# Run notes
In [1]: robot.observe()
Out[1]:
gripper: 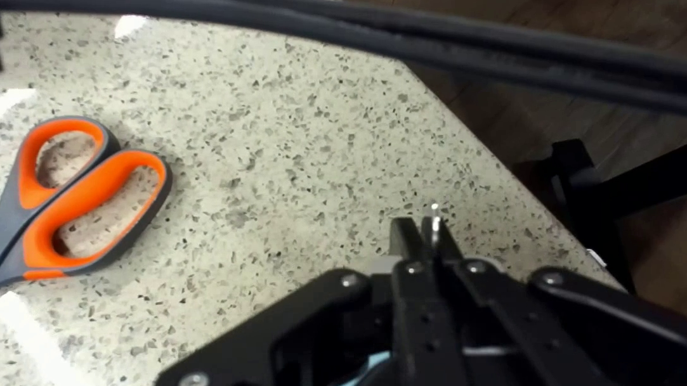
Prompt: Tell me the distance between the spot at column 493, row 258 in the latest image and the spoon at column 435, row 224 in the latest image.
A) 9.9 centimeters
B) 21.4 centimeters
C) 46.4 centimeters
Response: A) 9.9 centimeters

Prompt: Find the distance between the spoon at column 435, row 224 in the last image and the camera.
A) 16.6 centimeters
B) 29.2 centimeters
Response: A) 16.6 centimeters

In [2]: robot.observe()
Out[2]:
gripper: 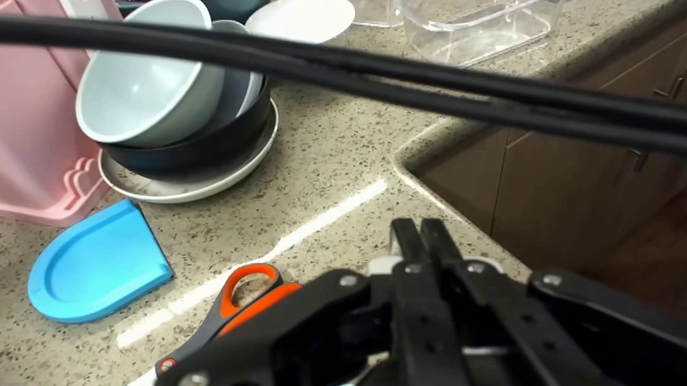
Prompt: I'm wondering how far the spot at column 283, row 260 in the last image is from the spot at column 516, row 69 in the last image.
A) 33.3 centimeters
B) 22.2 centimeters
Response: A) 33.3 centimeters

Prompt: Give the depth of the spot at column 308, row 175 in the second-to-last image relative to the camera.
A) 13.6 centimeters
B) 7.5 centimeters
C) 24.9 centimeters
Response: C) 24.9 centimeters

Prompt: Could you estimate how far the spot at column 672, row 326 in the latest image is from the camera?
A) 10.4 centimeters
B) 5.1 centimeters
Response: A) 10.4 centimeters

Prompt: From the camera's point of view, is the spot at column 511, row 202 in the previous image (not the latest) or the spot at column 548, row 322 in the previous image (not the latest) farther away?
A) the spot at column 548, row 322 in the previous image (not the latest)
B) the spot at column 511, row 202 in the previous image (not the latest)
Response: B) the spot at column 511, row 202 in the previous image (not the latest)

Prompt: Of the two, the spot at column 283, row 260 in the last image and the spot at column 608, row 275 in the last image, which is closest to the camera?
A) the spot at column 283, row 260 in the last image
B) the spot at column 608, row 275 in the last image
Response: A) the spot at column 283, row 260 in the last image

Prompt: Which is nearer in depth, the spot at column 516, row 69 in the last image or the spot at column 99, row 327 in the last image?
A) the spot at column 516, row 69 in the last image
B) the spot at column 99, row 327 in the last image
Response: B) the spot at column 99, row 327 in the last image

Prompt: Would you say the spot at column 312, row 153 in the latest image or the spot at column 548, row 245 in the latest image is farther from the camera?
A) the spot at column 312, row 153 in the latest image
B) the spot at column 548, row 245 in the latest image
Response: B) the spot at column 548, row 245 in the latest image

